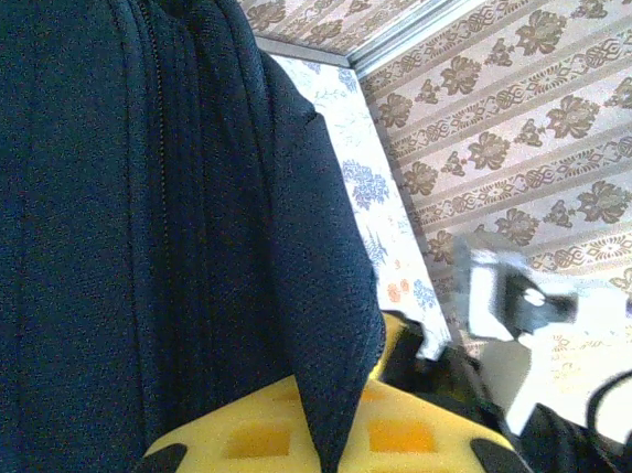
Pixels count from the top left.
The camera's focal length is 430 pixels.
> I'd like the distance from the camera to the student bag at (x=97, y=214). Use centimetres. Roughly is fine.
~10 centimetres
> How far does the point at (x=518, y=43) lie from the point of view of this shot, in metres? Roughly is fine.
~0.68 metres
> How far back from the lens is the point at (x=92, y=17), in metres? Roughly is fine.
~0.11 metres
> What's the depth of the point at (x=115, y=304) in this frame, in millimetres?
~92 millimetres
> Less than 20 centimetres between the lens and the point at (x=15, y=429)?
Yes
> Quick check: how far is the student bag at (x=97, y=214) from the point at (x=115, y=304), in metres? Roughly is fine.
~0.02 metres
